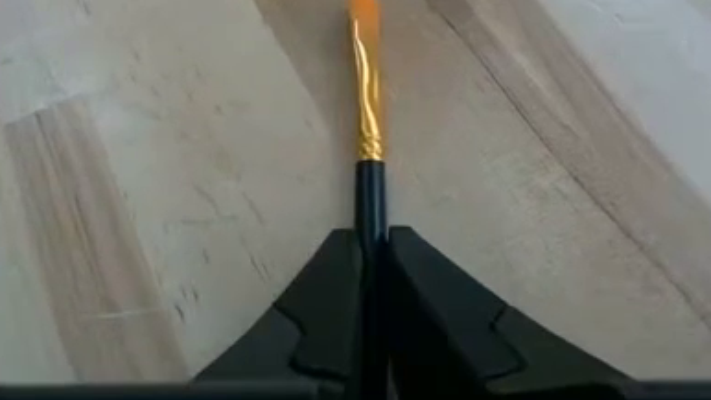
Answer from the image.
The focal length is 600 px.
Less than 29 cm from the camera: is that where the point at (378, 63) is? yes
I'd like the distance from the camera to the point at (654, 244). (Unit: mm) 118 mm
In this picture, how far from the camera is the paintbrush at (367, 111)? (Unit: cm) 12.5 cm
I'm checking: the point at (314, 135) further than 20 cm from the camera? no
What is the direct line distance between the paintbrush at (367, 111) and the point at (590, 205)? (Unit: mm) 48 mm
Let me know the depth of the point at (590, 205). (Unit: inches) 4.8 in
